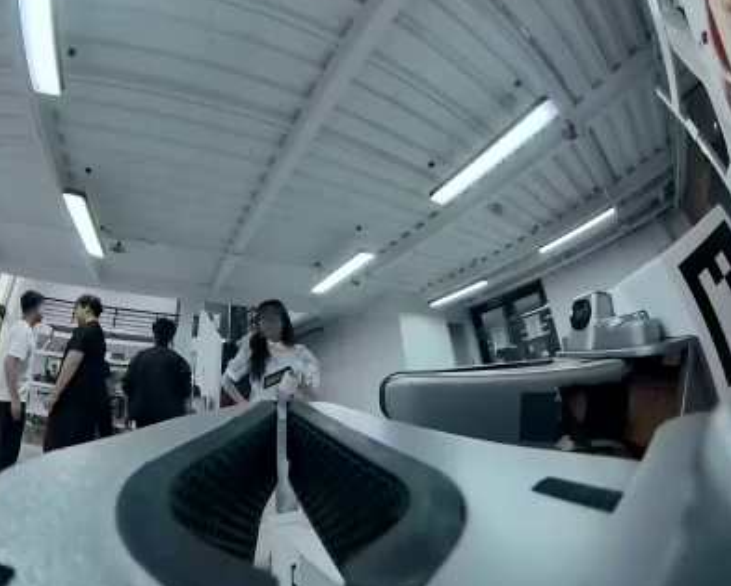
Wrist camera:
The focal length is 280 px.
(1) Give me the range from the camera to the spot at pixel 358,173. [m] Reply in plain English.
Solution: Roughly 2.56 m from the viewpoint.
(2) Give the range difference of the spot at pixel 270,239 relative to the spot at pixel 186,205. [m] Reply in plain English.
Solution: The spot at pixel 270,239 is 0.88 m farther back.
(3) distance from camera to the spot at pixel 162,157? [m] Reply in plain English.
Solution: 1.77 m.
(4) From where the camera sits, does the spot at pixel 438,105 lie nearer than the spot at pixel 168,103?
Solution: nope
